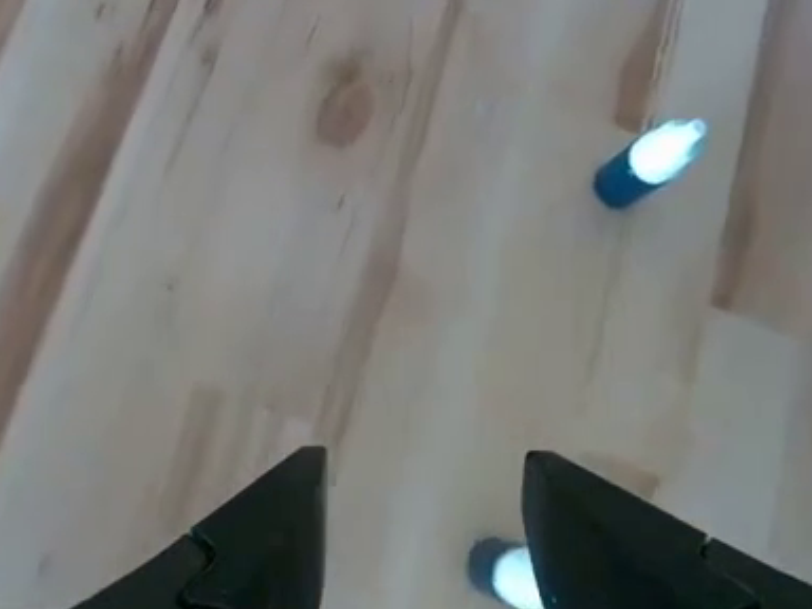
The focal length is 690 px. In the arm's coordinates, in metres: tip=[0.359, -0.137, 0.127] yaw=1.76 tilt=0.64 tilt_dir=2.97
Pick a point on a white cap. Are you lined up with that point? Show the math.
White cap: pixel (662, 151)
Spot straight below the gripper: (314, 509)
Gap right in the picture ≈ 0.107 m
Gap up in the picture ≈ 0.116 m
Picture right, in the arm's axes = (cos(yaw), sin(yaw)) = (cos(1.76), sin(1.76)) = (-0.188, 0.982)
Picture up, in the arm's axes = (-sin(yaw), cos(yaw)) = (-0.982, -0.188)
Move = gap right · picture right + gap up · picture up = 0.107 · (-0.188, 0.982) + 0.116 · (-0.982, -0.188) = (-0.134, 0.083) m
Target = tip + move = (0.359, -0.137) + (-0.134, 0.083) = (0.225, -0.054) m
Length of the move = √((-0.134)² + 0.083²) = 0.158 m
Lined up (within 0.02 m)? 0.158 ≥ 0.02, so no
